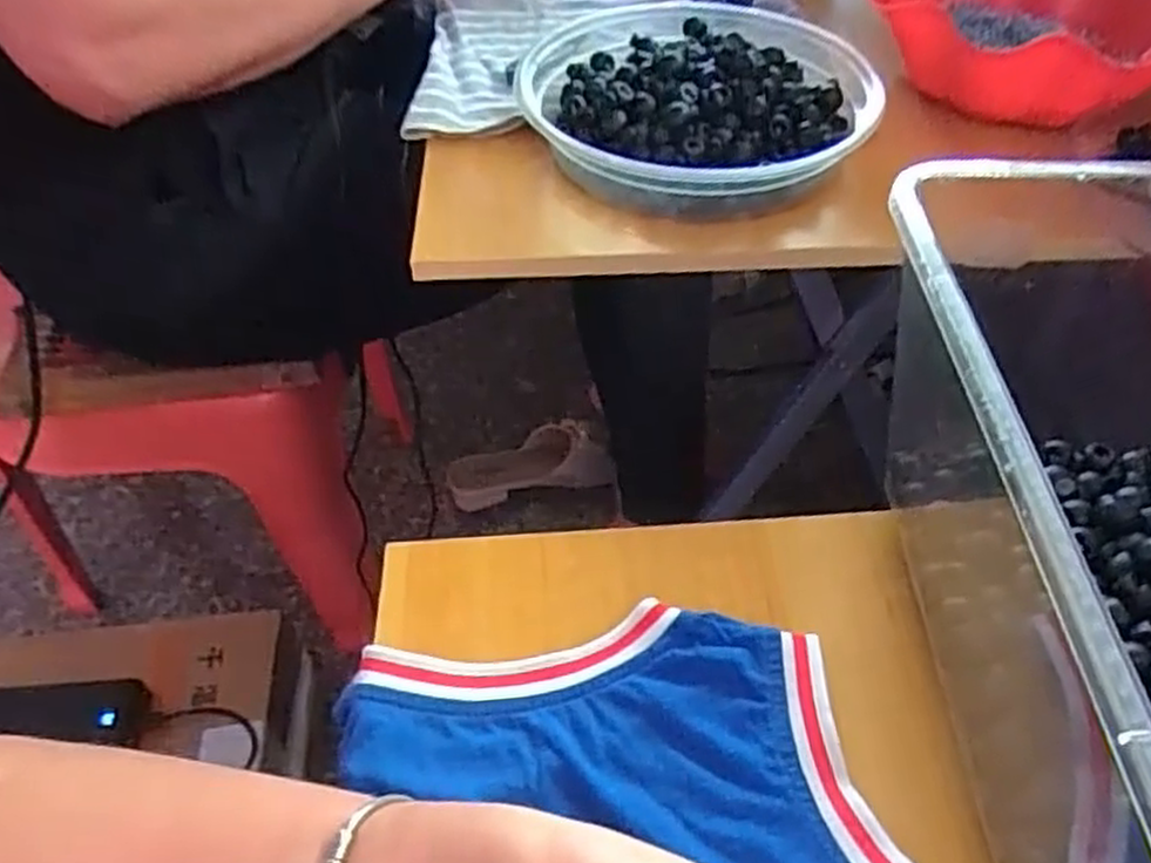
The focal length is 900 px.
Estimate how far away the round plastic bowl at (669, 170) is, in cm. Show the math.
Edges: (512, 94), (882, 115)
True size ≈ 21.4 cm
Apparent size = sqrt((882 - 512)^2 + (115 - 94)^2) = 371 px
Distance from the camera = focal length * true size / apparent size = 900 * 21.4 / 371 = 51.9 cm
